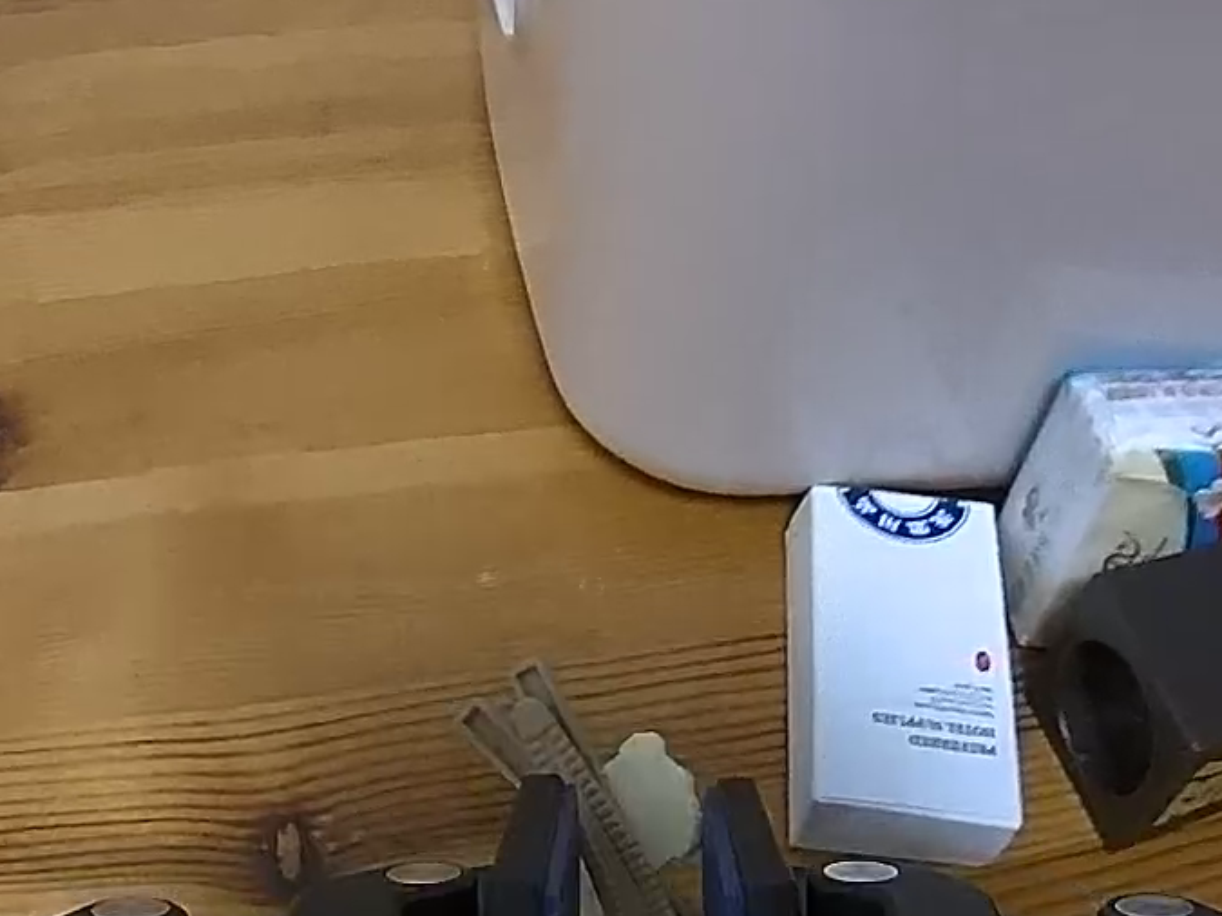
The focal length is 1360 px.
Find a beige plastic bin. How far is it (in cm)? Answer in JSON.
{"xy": [1009, 174], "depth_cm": 16.7}
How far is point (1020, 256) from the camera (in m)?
0.179
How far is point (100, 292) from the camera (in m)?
0.254
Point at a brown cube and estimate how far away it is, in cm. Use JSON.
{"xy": [1190, 699], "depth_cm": 17.9}
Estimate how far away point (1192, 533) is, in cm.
19.9
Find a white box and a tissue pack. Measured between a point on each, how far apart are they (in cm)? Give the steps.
White box: at (900, 681), depth ≈ 19.6 cm
Tissue pack: at (1208, 464), depth ≈ 19.1 cm
Gap in the image plane ≈ 5.7 cm
Depth gap = 19.6 - 19.1 = 0.5 cm
Straight-line distance = √(gap in the image plane² + depth gap²) = √(5.7² + 0.5²) = 5.7 cm
